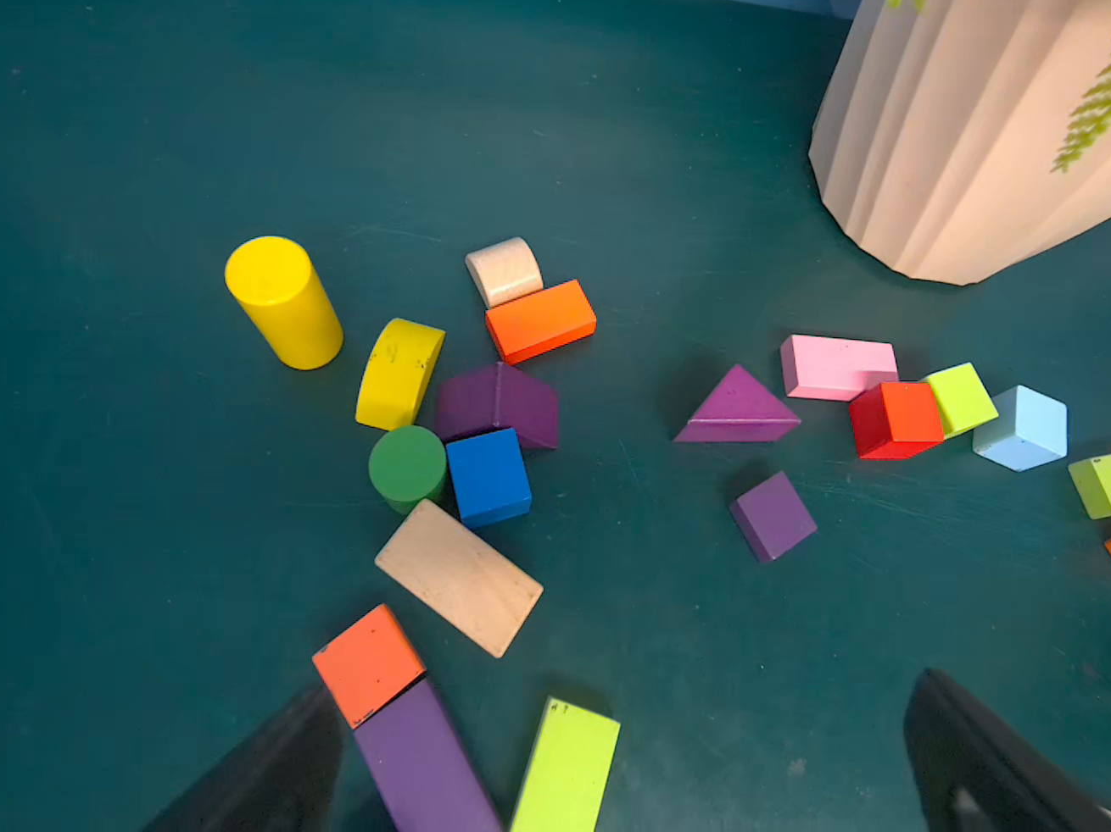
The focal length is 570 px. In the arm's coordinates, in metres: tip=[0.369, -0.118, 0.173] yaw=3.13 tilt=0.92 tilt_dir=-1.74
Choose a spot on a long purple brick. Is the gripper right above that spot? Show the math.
Long purple brick: at (426, 767)
Where the gripper would land: (539, 669)
Offset right in the image ≈ -0.040 m
Offset up in the image ≈ -0.029 m
Image right, in the arm's axes = (cos(yaw), sin(yaw)) = (cos(3.13), sin(3.13)) = (-1.000, 0.012)
Image up, in the arm's axes = (-sin(yaw), cos(yaw)) = (-0.012, -1.000)
Move = offset right × image right + offset up × image up = -0.040 × (-1.000, 0.012) + (-0.029) × (-0.012, -1.000) = (0.040, 0.029) m
Goal = tip + move = (0.369, -0.118) + (0.040, 0.029) = (0.409, -0.089) m
Length of the move = √(0.040² + 0.029²) = 0.049 m
Lined up (within 0.02 m)? 0.049 ≥ 0.02, so no
